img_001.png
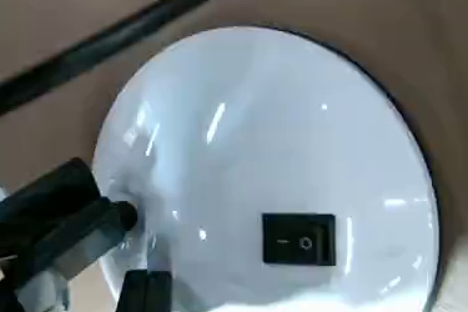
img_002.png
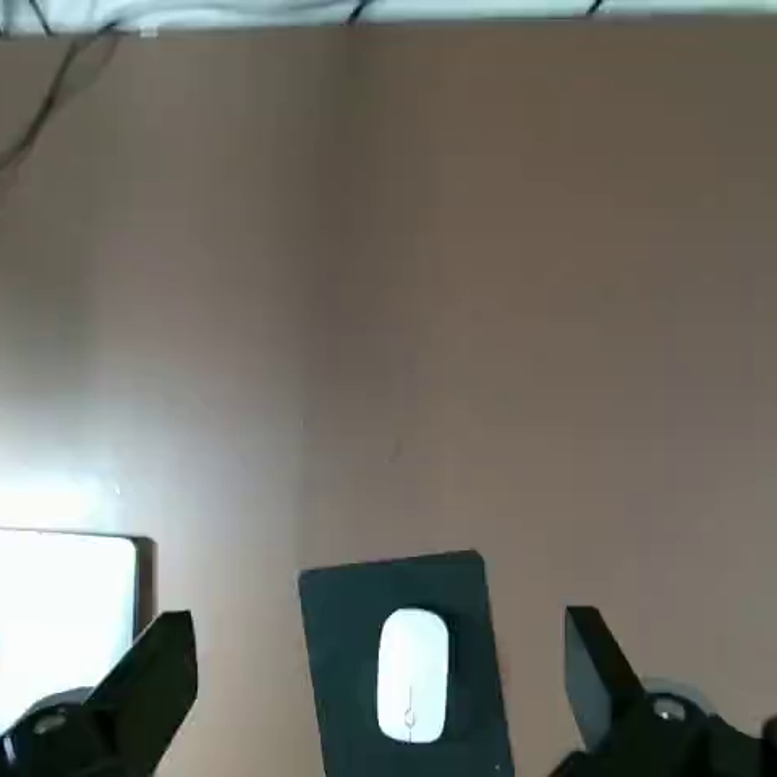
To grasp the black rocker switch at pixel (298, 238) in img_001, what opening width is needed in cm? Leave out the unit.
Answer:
2.4
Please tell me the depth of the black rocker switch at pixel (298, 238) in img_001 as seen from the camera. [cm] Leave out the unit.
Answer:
16.4
